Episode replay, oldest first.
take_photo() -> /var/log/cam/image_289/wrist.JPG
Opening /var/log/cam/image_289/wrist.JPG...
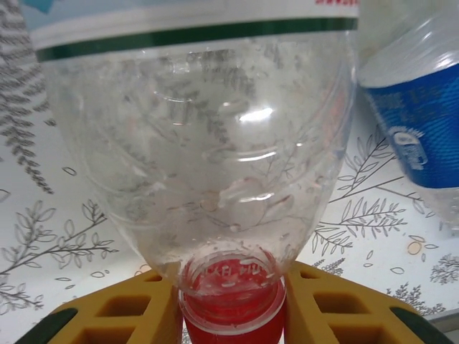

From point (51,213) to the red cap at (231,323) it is 86 mm.
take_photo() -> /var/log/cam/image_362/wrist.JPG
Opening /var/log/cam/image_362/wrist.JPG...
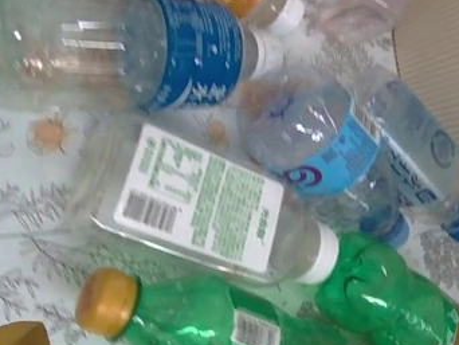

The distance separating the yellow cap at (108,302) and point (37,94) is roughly 100 mm.
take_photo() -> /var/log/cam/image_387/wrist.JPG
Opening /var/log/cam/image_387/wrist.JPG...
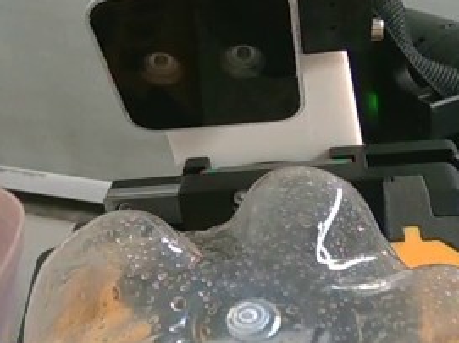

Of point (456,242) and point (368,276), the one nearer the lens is point (368,276).
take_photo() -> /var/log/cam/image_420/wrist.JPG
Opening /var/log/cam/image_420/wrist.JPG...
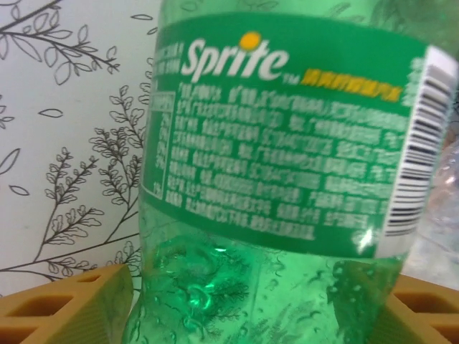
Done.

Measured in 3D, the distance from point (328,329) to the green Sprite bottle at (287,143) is 41 mm.
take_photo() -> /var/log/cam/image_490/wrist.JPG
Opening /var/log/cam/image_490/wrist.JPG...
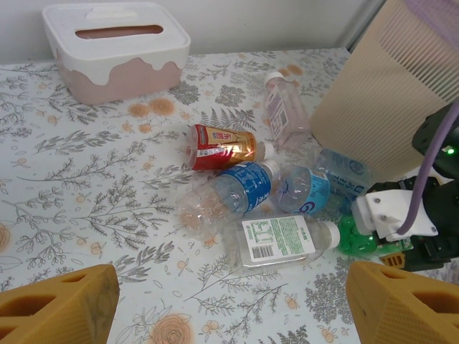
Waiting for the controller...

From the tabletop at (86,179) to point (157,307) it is 185 mm.
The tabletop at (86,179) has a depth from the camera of 366 mm.
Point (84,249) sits 320 mm from the camera.
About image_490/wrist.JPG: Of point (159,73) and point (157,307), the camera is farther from point (159,73).
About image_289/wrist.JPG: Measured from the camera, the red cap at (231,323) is 71 mm away.
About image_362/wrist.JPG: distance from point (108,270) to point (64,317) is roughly 45 mm
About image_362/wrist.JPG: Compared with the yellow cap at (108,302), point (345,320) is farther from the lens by 91 mm.
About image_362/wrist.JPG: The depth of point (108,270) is 252 mm.
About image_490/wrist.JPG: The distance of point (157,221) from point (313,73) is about 545 mm.
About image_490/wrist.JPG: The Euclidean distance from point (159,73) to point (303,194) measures 292 mm.
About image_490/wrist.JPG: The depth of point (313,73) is 694 mm.
